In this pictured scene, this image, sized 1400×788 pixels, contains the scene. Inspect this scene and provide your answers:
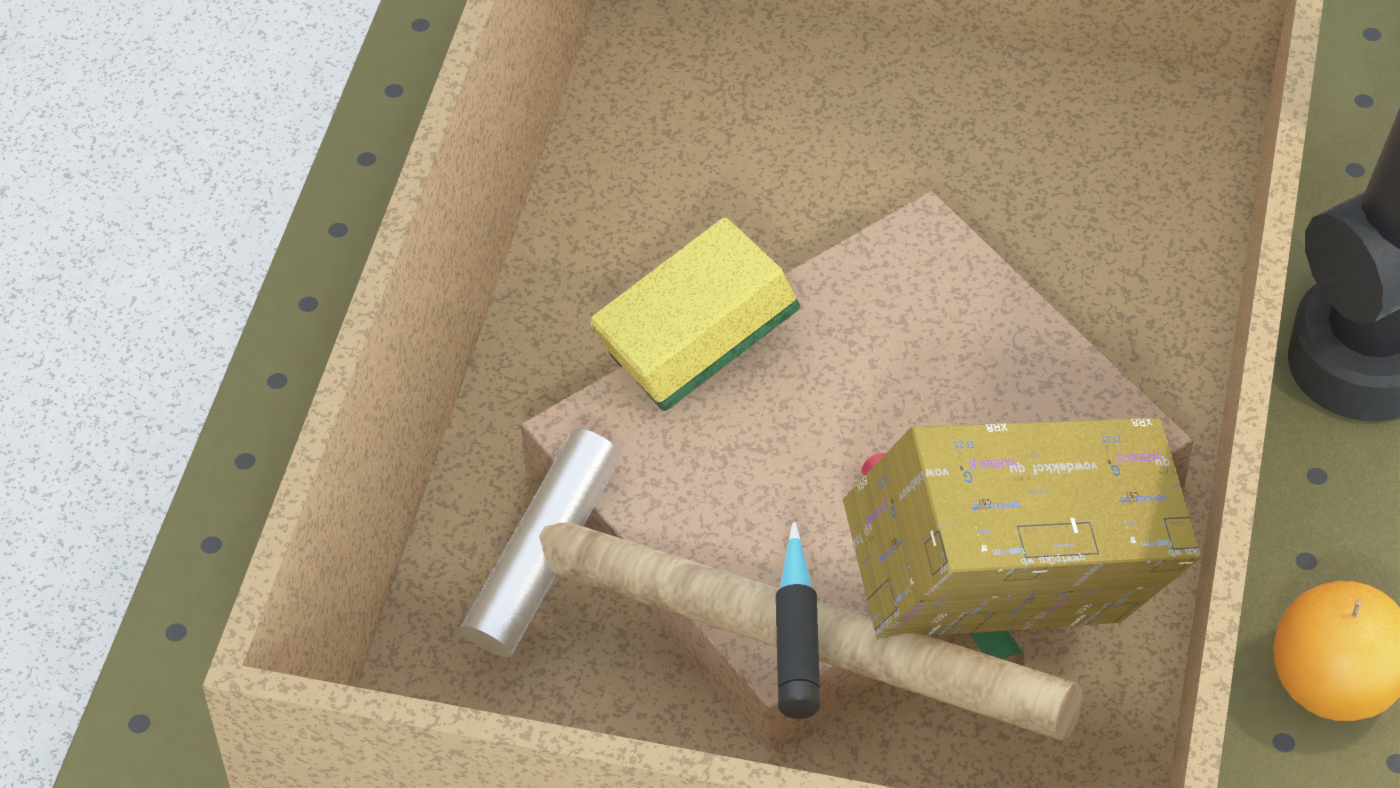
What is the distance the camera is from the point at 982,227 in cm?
154.2

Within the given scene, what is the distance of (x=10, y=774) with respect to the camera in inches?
84.58

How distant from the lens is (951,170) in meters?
1.567

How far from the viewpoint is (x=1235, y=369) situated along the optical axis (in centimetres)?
138.5

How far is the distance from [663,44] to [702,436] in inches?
11.98

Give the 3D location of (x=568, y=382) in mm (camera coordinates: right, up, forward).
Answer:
(-66, 6, 1482)

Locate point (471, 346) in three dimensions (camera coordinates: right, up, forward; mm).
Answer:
(-115, 24, 1489)

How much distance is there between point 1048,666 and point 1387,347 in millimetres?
237

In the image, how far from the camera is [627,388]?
1430 millimetres

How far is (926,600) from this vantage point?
1.237 m

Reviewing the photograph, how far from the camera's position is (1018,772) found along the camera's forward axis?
1.340 m

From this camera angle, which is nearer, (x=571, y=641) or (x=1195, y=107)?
(x=571, y=641)

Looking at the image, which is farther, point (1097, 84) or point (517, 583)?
point (1097, 84)

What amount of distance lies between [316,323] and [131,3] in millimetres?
1209

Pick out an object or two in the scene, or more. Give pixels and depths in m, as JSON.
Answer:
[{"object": "hammer", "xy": [732, 604], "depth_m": 1.307}, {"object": "sponge", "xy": [695, 313], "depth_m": 1.411}]

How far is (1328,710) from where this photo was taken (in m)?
1.330

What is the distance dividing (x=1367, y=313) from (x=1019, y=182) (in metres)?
0.231

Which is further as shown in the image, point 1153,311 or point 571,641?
point 1153,311
